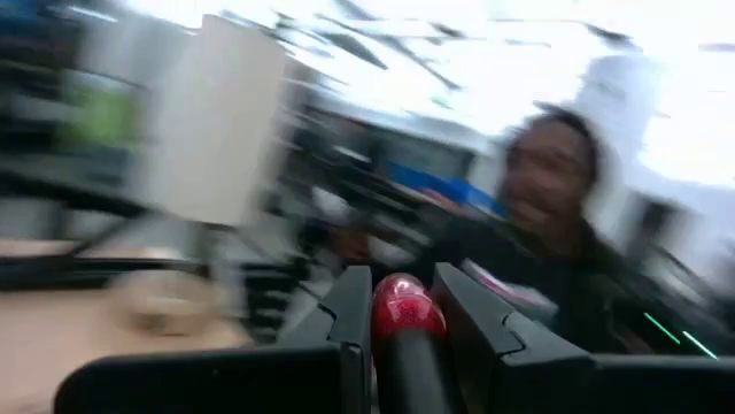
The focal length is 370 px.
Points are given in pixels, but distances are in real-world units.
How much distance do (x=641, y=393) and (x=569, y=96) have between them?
3429 mm

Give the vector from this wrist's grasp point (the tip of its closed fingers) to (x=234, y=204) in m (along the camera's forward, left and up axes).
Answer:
(0.382, 0.190, 0.028)

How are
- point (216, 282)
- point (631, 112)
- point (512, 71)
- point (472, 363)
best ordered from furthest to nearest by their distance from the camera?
point (512, 71) > point (631, 112) > point (216, 282) > point (472, 363)

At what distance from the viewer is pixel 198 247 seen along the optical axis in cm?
57.6

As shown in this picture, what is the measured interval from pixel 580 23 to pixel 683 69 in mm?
825

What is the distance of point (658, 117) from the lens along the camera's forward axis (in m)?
2.629

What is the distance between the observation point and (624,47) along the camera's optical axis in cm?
282.7

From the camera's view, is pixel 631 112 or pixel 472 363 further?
pixel 631 112

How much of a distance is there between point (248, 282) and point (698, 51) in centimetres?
340.2

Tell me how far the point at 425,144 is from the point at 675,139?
5.647ft

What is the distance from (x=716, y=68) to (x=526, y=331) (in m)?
3.544

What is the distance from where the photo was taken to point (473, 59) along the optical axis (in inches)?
131.82

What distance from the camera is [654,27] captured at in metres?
2.753

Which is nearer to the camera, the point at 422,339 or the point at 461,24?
the point at 422,339

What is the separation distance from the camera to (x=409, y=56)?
11.569ft

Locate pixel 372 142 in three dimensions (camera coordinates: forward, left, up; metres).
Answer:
(2.882, -0.016, 0.531)

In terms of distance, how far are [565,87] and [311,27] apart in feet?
7.676

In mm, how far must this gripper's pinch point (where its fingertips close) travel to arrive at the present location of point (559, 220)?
572

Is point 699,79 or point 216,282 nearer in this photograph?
point 216,282

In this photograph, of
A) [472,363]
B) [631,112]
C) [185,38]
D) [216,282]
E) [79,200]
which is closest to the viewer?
[472,363]

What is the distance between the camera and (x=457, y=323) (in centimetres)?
7.7

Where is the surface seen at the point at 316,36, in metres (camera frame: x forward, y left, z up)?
(3.578, 0.523, 1.684)

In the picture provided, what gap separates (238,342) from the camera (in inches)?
21.42

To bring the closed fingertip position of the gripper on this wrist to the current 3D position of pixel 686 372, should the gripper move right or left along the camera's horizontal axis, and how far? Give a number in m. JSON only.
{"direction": "right", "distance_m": 0.020}

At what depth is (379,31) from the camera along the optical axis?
11.752 ft

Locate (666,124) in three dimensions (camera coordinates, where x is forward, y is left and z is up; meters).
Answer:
(2.597, -2.089, 0.607)

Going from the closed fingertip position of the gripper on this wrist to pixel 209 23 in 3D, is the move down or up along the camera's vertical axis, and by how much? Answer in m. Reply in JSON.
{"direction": "up", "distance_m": 0.239}
